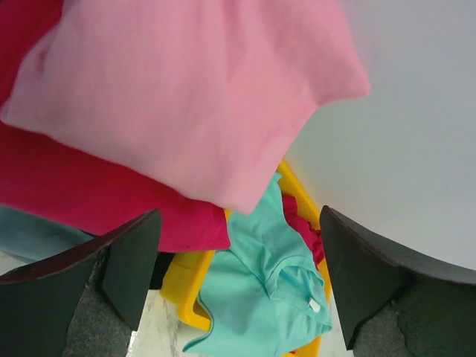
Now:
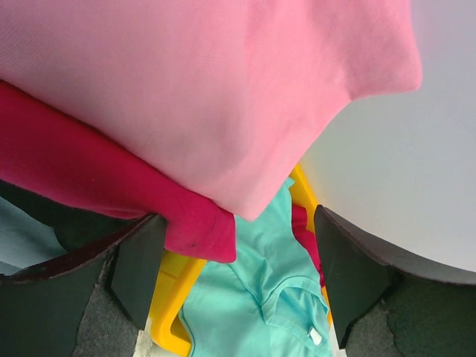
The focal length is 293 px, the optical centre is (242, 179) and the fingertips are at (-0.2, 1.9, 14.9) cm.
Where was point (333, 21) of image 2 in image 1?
[293, 53]
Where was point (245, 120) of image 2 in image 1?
[232, 139]
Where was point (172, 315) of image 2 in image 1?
[192, 298]
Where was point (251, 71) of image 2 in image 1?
[234, 99]
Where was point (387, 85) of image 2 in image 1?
[344, 94]
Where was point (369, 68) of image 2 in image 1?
[327, 82]
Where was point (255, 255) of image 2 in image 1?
[254, 242]
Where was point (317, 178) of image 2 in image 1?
[302, 169]
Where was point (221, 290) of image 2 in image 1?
[229, 275]
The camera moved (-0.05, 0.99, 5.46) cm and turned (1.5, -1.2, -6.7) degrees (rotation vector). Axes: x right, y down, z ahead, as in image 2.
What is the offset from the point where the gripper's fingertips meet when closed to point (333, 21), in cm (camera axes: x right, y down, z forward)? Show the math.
Match in image 1: (293, 53)
Lens distortion: small
Without the rotation = (293, 53) rotated by (-1.5, 1.2, 6.7) degrees = (313, 69)
Disparity in y = 69 - 21 = 48 px
Pixels from centre = 69 - 179 = -110 px
Depth = (focal length · move down - pixels from centre · move ahead) / disparity = (293 · 0.99 - (-110) · 5.46) / 48 = (290.07 - (-600.6)) / 48 = 890.67 / 48 = 18.6 cm
Right of the camera ≈ 5.9 cm
Down from the camera ≈ -10.2 cm
Offset = (right, down, depth) - fingertips = (5.9, -10.2, 18.6) - (-0.2, 1.9, 14.9) = (6.1, -12.1, 3.7) cm
Between the fingers? no
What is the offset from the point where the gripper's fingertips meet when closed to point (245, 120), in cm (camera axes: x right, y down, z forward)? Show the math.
Match in image 1: (232, 139)
Lens distortion: small
Without the rotation = (232, 139) rotated by (-1.5, 1.2, 6.7) degrees = (242, 146)
Disparity in y = 146 - 120 = 26 px
Pixels from centre = 146 - 179 = -33 px
Depth = (focal length · move down - pixels from centre · move ahead) / disparity = (293 · 0.99 - (-33) · 5.46) / 26 = (290.07 - (-180.18)) / 26 = 470.25 / 26 = 18.1 cm
Right of the camera = (x - centre x) · depth / focal length = (245 - 242) · 18.1 / 293 = 0.2 cm
Down from the camera = (y - centre y) · depth / focal length = (120 - 179) · 18.1 / 293 = -3.6 cm
Offset = (right, down, depth) - fingertips = (0.2, -3.6, 18.1) - (-0.2, 1.9, 14.9) = (0.4, -5.5, 3.2) cm
Between the fingers? no
